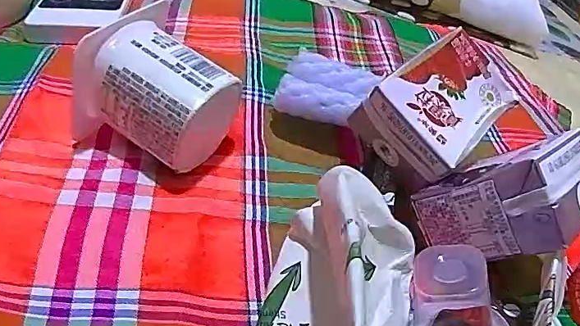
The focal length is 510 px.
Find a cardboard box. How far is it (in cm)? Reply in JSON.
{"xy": [526, 201], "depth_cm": 18.0}
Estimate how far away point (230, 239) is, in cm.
20.6
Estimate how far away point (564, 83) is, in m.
0.722
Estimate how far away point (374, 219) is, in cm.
15.6
